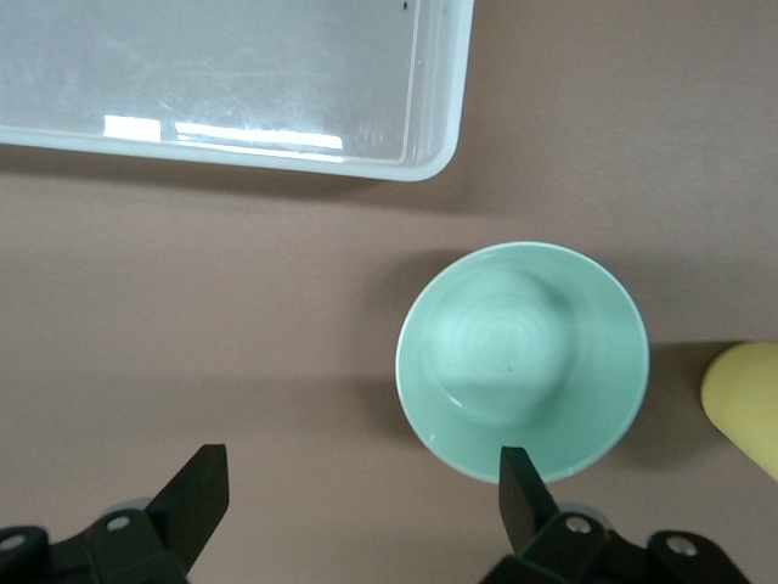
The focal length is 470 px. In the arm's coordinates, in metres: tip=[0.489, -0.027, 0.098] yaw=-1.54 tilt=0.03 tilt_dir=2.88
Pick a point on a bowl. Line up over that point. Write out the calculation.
Bowl: at (522, 352)
Spot straight below the gripper: (376, 383)
Gap right in the image ≈ 0.084 m
Gap up in the image ≈ 0.017 m
Image right, in the arm's axes = (cos(yaw), sin(yaw)) = (cos(-1.54), sin(-1.54)) = (0.031, -1.000)
Image up, in the arm's axes = (-sin(yaw), cos(yaw)) = (1.000, 0.031)
Move = gap right * image right + gap up * image up = 0.084 * (0.031, -1.000) + 0.017 * (1.000, 0.031) = (0.020, -0.083) m
Goal = tip + move = (0.489, -0.027) + (0.020, -0.083) = (0.509, -0.110) m
Length of the move = sqrt(0.020^2 + (-0.083)^2) = 0.085 m
Lined up before moving (within 0.02 m)? 0.085 >= 0.02, so no
